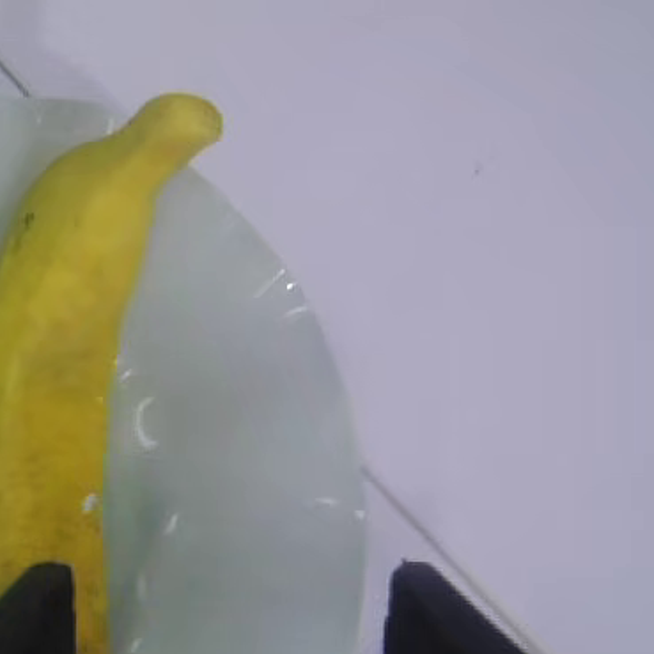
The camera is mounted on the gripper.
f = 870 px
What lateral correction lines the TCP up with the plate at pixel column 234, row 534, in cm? right: 0.2 cm
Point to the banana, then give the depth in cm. column 31, row 461, 22.6 cm
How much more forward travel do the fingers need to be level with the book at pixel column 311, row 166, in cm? No book in view, so I can't say.
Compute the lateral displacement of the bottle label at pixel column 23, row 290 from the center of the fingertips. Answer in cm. No bottle label in view, so I can't say.
